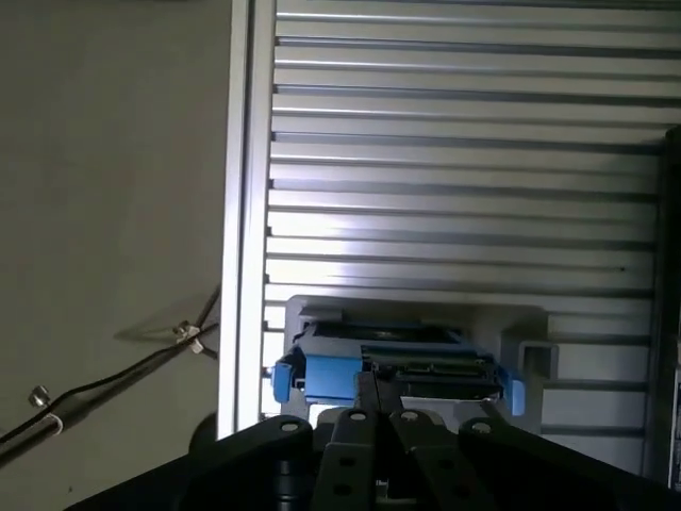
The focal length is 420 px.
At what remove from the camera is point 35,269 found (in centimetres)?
116.4

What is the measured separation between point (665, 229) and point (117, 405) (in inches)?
50.58

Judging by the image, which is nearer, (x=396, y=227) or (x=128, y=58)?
(x=396, y=227)

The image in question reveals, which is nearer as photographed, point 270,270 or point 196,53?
point 270,270

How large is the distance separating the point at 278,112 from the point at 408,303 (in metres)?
0.195

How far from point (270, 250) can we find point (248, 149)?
0.088 meters

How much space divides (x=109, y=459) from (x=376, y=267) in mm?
1195

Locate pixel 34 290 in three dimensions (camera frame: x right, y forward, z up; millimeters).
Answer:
(-852, 1164, -80)

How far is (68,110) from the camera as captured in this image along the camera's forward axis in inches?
45.85

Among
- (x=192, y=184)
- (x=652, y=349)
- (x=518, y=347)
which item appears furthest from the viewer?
(x=192, y=184)

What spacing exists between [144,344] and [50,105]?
2.352 ft

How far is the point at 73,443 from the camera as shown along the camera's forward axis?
1169 millimetres

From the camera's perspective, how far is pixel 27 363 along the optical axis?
1164 mm

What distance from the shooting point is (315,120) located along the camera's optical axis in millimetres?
353

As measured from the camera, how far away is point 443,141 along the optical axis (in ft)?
1.145

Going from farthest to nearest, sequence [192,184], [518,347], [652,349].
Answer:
1. [192,184]
2. [652,349]
3. [518,347]

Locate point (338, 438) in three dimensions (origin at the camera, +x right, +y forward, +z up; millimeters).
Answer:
(0, 108, -45)

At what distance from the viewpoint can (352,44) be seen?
35.2 cm

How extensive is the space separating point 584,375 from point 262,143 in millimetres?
332

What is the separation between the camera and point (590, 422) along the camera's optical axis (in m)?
0.348

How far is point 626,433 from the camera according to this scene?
34.7cm

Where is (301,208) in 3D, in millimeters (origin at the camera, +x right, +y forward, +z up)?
(-32, 355, 45)
